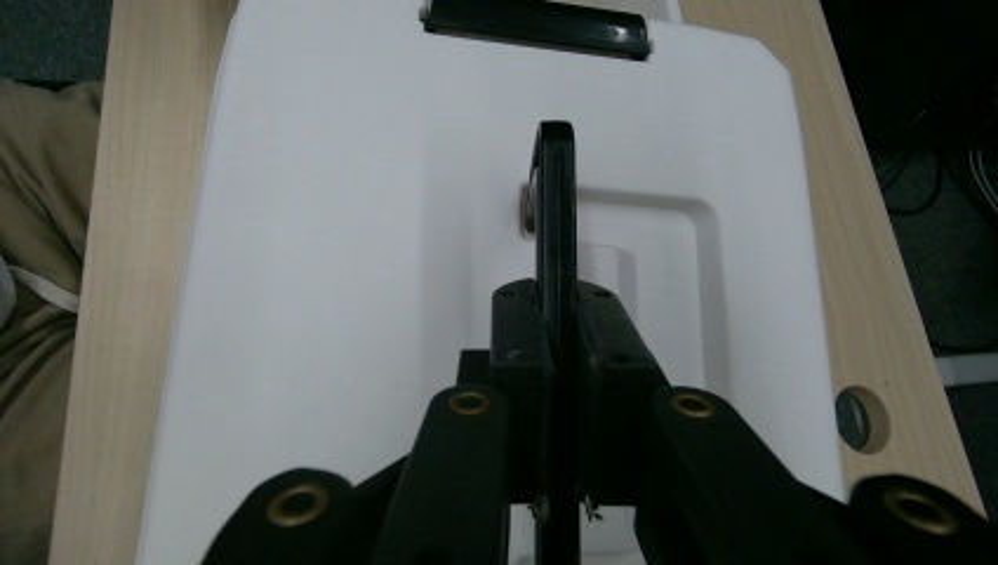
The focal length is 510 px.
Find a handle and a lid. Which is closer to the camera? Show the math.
Handle: pixel (556, 222), depth: about 9.4 cm
Lid: pixel (351, 236), depth: about 12.4 cm
Compare the depths: 9.4 < 12.4
Answer: handle
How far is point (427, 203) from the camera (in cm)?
13.2
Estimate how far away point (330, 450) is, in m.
0.104
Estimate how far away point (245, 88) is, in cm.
12.9
